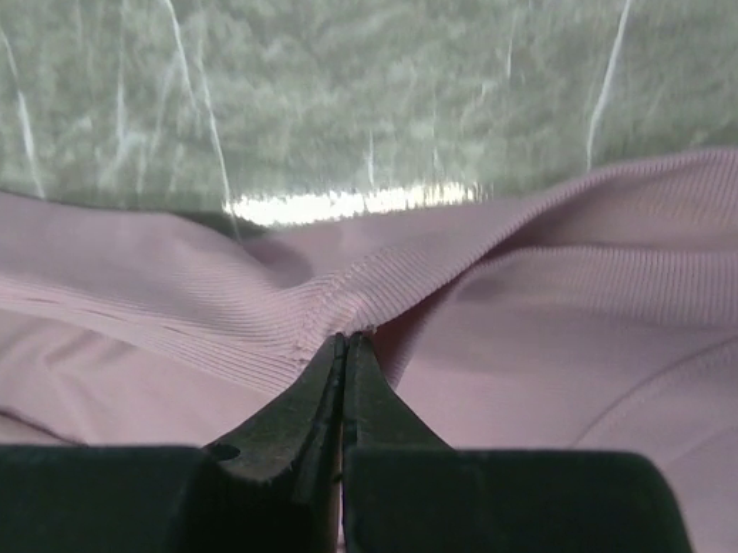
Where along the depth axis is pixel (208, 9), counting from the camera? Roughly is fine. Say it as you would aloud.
nine inches
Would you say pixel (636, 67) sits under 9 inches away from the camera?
yep
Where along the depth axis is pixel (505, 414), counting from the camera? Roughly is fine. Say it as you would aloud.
eight inches
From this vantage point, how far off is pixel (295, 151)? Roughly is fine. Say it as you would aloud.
nine inches
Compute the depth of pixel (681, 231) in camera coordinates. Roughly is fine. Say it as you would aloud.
six inches
